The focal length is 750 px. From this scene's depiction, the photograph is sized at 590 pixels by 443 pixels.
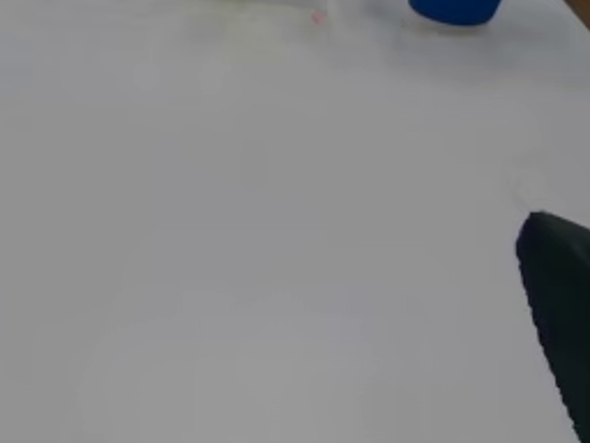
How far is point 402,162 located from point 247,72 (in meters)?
0.11

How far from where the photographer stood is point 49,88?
409 mm

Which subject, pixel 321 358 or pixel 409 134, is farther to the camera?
pixel 409 134

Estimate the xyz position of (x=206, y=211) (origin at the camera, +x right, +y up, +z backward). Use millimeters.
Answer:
(-42, 5, -349)

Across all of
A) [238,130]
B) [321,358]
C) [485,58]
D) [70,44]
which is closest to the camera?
[321,358]

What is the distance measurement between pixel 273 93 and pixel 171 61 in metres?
0.07

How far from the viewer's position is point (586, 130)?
1.511 ft

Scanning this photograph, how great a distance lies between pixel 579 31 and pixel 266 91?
249 mm

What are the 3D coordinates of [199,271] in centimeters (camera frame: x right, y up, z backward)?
(-4.2, -2.1, -31.7)

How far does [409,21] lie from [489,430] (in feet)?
1.09

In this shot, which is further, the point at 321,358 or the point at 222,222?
the point at 222,222

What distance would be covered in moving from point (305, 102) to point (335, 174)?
6.8 cm

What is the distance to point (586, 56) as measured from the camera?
0.53 meters

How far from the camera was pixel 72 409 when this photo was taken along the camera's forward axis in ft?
0.82

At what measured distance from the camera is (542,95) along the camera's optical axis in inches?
19.10

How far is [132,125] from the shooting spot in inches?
15.48

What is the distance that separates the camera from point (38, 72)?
420 mm

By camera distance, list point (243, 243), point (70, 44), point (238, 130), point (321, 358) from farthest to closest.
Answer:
point (70, 44) → point (238, 130) → point (243, 243) → point (321, 358)

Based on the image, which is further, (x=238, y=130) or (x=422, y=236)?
(x=238, y=130)

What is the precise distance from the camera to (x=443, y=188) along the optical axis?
39.4 centimetres

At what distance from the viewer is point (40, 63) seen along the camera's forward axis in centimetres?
42.7

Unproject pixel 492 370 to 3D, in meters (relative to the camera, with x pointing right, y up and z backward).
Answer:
(0.075, -0.058, -0.303)

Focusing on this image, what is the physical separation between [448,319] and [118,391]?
0.14 metres
